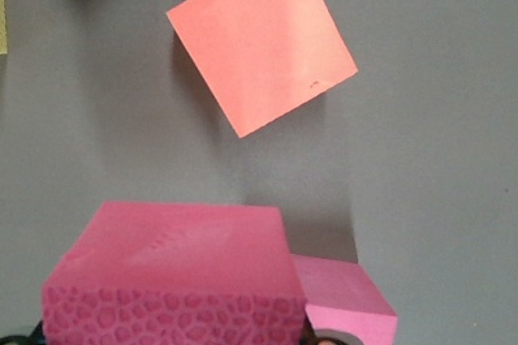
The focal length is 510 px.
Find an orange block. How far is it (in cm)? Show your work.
Location: (259, 35)
Edges: (203, 76), (324, 5)
Size in the image = √((324 − 203)² + (76 − 5)²) = 140 px
Physical size ≈ 5.8 cm
Distance = focal length × physical size ÷ size in the image = 510 × 5.8 ÷ 140 = 21.1 cm
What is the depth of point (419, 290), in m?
0.29
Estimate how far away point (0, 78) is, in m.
0.27
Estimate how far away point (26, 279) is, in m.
0.29
